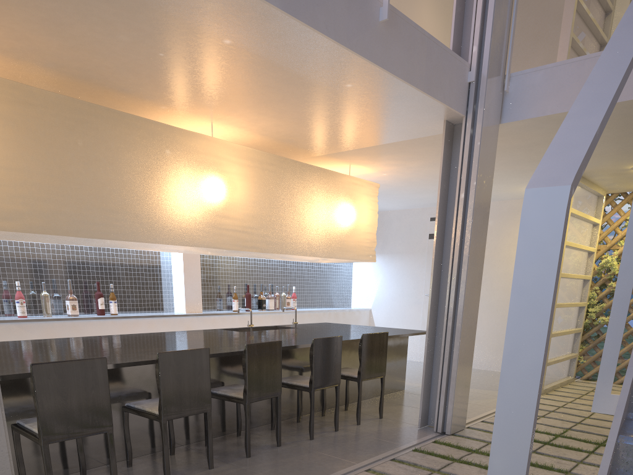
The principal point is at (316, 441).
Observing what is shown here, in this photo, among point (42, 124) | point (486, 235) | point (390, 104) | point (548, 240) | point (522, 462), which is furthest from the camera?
point (486, 235)

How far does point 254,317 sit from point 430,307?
175cm

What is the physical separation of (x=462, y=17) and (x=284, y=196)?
942 millimetres

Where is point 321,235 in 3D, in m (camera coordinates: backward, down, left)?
(-2.60, -1.06, -0.03)

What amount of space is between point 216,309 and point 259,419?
5.32 ft

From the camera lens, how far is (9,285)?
102 inches

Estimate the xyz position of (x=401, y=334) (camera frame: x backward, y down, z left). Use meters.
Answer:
(-2.73, -0.58, -0.46)

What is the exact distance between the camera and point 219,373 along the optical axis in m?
2.05

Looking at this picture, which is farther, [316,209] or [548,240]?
[316,209]

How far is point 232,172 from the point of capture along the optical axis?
83.3 inches

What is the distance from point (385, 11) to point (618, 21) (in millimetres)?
2631

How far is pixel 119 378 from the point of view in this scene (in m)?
1.73

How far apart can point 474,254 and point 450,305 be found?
0.21 metres

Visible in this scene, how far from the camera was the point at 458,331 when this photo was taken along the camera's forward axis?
6.84ft

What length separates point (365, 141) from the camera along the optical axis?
2254 mm

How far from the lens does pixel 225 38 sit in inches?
52.5

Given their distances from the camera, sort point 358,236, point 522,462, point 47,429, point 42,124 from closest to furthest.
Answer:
point 522,462
point 47,429
point 42,124
point 358,236

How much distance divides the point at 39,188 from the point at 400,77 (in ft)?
3.86

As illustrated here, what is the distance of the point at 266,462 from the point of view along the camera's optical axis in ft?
6.00

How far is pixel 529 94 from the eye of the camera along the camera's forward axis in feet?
6.20

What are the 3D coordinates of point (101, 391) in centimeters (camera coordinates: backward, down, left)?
(-139, -14, 59)

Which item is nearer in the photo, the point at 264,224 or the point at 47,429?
the point at 47,429

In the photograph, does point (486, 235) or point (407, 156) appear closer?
point (486, 235)
